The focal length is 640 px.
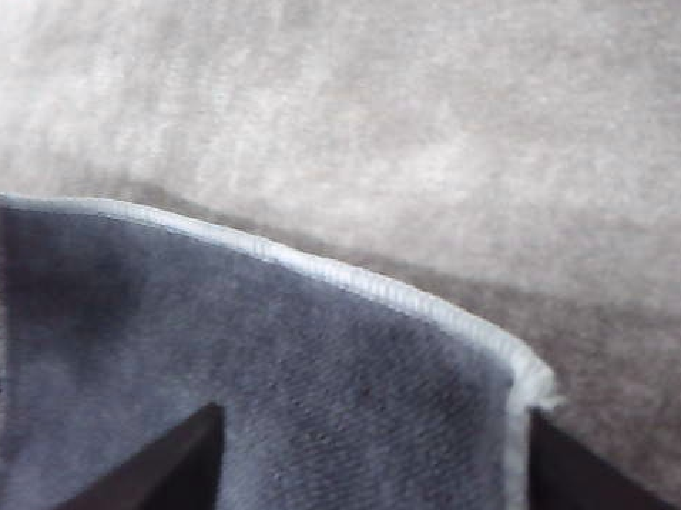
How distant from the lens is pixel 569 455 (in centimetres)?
9.8

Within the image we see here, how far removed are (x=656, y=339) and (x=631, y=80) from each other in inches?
1.94

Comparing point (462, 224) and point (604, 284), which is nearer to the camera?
point (604, 284)

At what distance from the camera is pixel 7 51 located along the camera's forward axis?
37.0cm

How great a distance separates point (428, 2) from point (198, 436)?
4.60 inches

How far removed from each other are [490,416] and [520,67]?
7.4 cm

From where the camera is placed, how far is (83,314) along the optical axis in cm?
22.8

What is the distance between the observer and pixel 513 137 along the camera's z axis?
5.39 inches

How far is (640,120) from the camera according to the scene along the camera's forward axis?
11.9 cm

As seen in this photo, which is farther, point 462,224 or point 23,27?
point 23,27

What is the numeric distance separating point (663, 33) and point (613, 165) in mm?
26

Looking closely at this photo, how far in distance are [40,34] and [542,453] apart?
1.101 feet

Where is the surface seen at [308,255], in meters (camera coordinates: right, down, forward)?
(-0.008, 0.000, 0.166)

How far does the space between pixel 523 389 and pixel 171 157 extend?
6.21 inches

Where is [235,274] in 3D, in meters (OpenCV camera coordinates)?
(-0.030, 0.005, 0.184)

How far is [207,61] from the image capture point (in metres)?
0.227

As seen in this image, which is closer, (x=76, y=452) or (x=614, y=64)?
(x=614, y=64)

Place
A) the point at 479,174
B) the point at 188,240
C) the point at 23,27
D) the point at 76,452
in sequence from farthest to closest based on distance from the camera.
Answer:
the point at 23,27, the point at 76,452, the point at 188,240, the point at 479,174

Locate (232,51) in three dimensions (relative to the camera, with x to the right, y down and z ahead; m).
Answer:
(-0.036, -0.067, 0.217)

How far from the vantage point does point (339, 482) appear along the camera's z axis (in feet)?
0.483

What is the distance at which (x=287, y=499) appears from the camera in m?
0.156

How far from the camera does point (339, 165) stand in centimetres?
17.1

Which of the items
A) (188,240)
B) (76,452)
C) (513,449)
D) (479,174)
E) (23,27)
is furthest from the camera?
(23,27)
